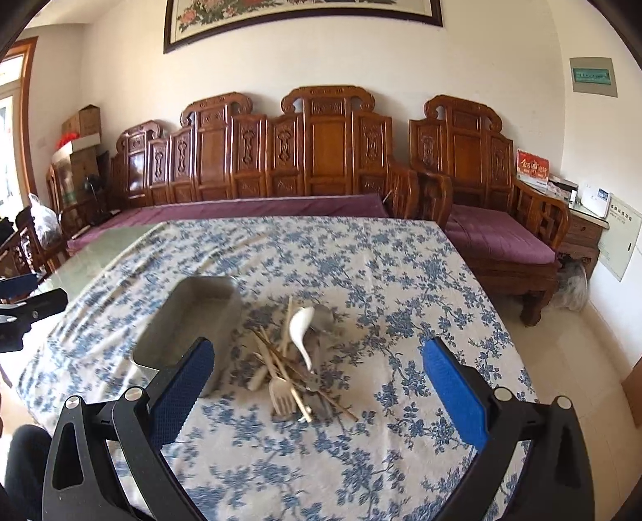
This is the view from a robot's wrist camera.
Query: distance camera the surface at 395,258
(Unit: centimetres) Format: JSON
Result: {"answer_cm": 57}
Query: Estimate the real-world distance between the surface at 414,119 and the surface at 394,65. (Unit: centimetres) Format: JSON
Result: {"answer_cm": 37}
Query: Could you work out the distance between the surface at 341,127 and the surface at 228,123 in centimetres? Format: JSON
Result: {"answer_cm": 67}
Query: Roughly how far is the surface at 395,258 from the surface at 140,147 in the actual scene in centimetres? Format: JSON
Result: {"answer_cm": 191}
Query: I need to know which of the surface at 394,65 and the surface at 215,119 is farther from the camera. Format: JSON
Result: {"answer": "surface at 215,119"}
Query: What's the camera depth reading for the surface at 341,127 in centimetres? Format: JSON
Result: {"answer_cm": 127}
